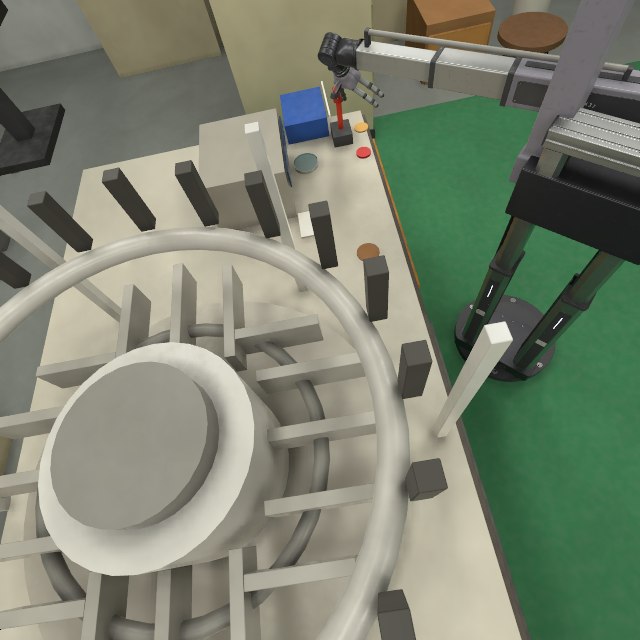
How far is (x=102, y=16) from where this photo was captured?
334.2 cm

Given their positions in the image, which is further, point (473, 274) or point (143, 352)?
point (473, 274)

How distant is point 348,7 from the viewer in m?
2.17

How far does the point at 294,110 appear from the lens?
1.68 metres

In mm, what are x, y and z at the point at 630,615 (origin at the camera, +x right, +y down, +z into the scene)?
(1168, 1111, 1487)

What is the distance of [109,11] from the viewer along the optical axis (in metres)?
3.32

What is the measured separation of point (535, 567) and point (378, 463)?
4.693 feet

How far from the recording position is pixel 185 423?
725 millimetres

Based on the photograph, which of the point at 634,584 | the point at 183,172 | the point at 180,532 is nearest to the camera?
the point at 180,532

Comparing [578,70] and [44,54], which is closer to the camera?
[578,70]

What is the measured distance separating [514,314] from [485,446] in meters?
0.66

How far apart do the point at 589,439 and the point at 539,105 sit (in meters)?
1.47

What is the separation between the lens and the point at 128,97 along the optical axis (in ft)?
11.84

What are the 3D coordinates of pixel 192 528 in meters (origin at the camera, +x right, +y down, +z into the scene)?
(-0.225, 0.367, 0.696)

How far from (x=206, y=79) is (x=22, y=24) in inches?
79.14

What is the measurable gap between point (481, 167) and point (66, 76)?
13.377ft

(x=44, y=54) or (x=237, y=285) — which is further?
(x=44, y=54)

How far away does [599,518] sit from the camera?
1.64 meters

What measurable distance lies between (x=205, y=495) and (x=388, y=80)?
11.322ft

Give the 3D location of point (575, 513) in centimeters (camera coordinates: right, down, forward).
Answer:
(107.3, 81.2, 166.0)

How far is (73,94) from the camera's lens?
12.333 ft

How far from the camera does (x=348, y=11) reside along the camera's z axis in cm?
218.5

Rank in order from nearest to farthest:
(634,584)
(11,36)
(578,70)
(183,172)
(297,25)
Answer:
(183,172) < (578,70) < (634,584) < (297,25) < (11,36)
